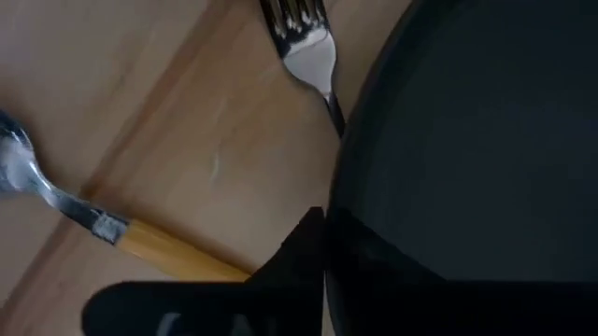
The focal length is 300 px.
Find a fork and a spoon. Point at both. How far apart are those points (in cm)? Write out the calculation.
Fork: pixel (295, 19), depth ≈ 10.6 cm
Spoon: pixel (137, 238), depth ≈ 12.0 cm
Difference in the image plane ≈ 10.2 cm
Depth difference = 12.0 - 10.6 = 1.4 cm
Total distance = √(difference in the image plane² + depth difference²) = √(10.2² + 1.4²) = 10.3 cm
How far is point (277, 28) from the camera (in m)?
0.11
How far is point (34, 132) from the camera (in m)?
0.10
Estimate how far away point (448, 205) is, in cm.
13.0
